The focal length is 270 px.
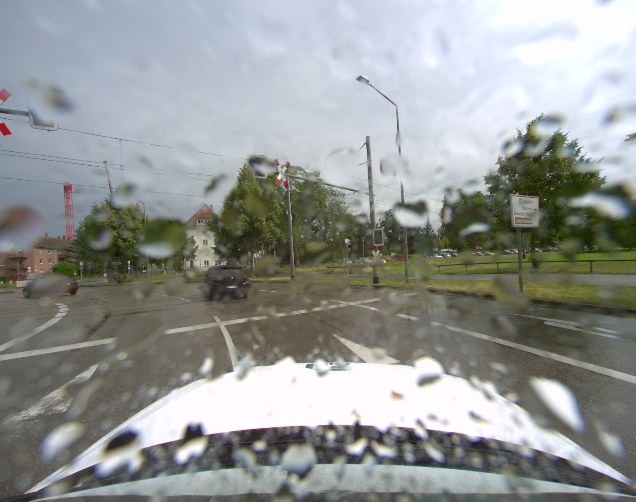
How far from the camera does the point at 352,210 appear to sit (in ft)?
148

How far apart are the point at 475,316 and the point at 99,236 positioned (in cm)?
3939

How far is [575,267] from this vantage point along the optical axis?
52.8ft

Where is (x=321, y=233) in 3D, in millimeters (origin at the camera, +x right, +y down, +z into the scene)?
(616, -2651, 42486)

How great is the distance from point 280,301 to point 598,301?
965 cm

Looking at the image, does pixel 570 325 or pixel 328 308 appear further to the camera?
pixel 328 308

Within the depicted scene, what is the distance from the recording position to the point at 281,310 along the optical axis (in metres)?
8.57

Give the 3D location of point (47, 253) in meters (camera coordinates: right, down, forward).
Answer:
(-74.80, 0.81, 77.64)

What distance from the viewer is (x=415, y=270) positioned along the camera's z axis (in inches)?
1103

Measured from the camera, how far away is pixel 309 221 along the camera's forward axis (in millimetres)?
42476

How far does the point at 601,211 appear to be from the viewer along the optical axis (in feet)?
127

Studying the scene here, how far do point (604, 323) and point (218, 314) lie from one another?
37.9 ft

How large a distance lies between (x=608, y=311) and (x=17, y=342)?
13872 mm

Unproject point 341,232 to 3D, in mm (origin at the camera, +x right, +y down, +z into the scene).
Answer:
(4173, -3206, 48568)

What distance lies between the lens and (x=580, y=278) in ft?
39.8

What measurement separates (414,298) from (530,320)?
4137 millimetres

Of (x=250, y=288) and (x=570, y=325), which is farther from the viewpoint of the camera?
(x=250, y=288)

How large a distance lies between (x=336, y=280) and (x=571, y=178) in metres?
15.5

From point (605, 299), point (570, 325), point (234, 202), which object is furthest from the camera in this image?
point (234, 202)

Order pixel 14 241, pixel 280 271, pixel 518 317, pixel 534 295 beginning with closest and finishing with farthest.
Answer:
pixel 518 317
pixel 534 295
pixel 280 271
pixel 14 241

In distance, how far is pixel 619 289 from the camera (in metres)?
8.81

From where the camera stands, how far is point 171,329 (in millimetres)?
6619

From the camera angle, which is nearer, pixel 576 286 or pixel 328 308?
pixel 328 308
